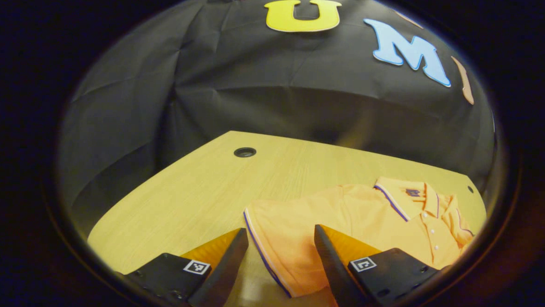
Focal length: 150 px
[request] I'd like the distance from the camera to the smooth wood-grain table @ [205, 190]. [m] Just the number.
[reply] 0.220
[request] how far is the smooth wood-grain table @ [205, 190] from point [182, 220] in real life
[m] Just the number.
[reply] 0.073
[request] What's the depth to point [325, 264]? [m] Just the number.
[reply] 0.081
